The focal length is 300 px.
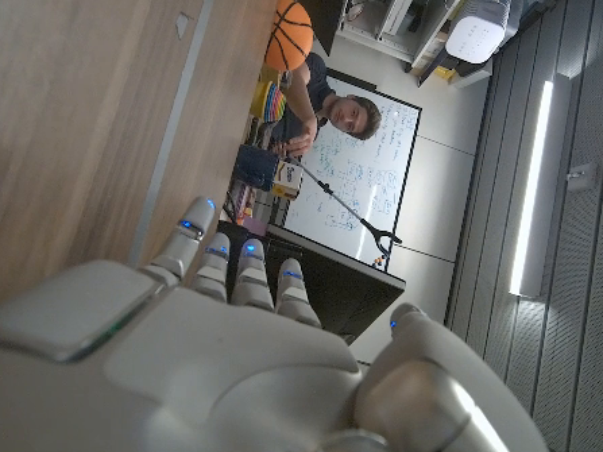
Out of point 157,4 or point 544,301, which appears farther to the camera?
point 544,301

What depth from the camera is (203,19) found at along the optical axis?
264 mm

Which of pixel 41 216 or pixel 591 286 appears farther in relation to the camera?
pixel 591 286

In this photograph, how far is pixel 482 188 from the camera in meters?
2.197

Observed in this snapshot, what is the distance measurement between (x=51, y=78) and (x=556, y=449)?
1.974 metres

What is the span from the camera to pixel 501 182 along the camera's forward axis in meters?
2.025

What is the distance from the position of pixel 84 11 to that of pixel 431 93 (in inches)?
104.84

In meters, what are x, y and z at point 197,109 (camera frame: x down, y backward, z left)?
(-0.104, -0.301, 0.100)

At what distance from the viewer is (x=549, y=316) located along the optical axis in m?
1.441

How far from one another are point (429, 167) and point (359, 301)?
188.9cm

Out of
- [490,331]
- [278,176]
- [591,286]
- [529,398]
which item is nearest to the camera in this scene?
[278,176]

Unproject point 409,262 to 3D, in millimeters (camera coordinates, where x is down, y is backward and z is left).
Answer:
(266, -2286, -854)

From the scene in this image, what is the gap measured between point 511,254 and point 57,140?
7.158 feet

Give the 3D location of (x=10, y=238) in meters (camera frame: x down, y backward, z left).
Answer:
(0.005, -0.133, 0.121)

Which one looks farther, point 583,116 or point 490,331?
point 490,331

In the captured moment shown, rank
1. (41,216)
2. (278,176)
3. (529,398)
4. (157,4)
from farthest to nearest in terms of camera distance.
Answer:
(529,398)
(278,176)
(157,4)
(41,216)

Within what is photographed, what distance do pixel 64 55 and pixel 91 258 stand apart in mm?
105

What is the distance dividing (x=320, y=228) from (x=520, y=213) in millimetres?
1269

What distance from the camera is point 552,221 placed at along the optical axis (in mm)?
1552

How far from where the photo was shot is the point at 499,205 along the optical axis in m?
1.986

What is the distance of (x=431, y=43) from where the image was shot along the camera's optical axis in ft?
6.703

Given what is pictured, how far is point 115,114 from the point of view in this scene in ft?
0.595

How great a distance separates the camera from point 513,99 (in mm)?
2090
